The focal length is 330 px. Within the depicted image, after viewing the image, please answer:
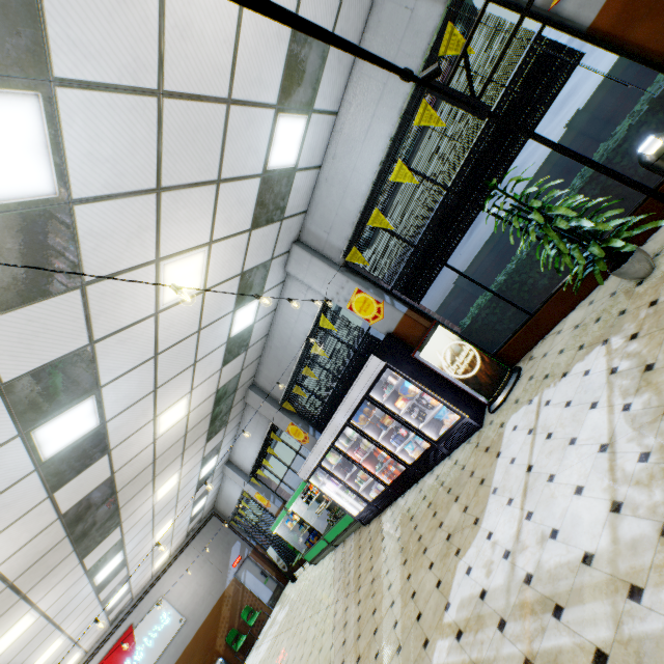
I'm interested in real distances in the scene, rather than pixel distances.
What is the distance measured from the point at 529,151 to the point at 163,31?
36.4 m

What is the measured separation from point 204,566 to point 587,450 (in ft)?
56.1

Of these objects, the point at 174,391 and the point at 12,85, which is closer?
the point at 12,85

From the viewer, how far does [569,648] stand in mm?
2203

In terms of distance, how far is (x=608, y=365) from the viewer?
3658mm

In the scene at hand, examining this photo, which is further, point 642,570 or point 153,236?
point 153,236

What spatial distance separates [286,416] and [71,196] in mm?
8036

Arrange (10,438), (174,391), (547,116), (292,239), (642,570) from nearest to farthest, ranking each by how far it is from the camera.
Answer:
1. (642,570)
2. (10,438)
3. (174,391)
4. (292,239)
5. (547,116)

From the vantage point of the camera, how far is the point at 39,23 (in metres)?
2.10

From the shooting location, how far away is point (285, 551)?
14742 millimetres

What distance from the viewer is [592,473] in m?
2.93

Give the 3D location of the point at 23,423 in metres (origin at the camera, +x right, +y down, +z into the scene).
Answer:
(-3.50, 1.04, 3.77)

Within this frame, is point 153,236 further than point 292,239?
No

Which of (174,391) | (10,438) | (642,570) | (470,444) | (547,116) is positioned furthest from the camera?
(547,116)

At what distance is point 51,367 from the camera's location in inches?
144

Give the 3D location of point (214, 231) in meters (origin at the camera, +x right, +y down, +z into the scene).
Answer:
(-1.66, -1.41, 4.68)

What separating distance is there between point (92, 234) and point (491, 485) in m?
5.42

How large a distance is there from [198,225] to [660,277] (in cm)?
557

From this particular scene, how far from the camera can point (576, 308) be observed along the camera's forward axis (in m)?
5.29

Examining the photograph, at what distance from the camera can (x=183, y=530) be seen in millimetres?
13852

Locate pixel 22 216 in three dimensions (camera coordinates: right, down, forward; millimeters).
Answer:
(-2438, -911, 2613)

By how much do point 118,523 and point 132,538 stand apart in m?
1.94

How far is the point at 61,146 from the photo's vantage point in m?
2.57
